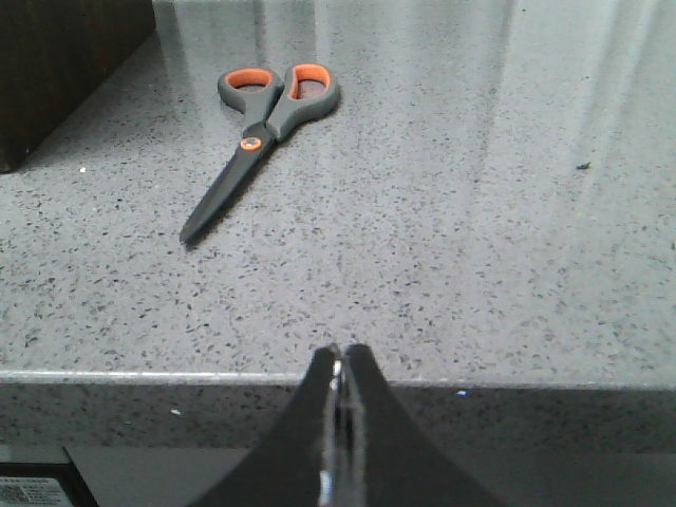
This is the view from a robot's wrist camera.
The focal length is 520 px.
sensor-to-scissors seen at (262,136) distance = 28 cm
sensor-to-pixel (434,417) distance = 17 cm
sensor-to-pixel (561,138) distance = 30 cm
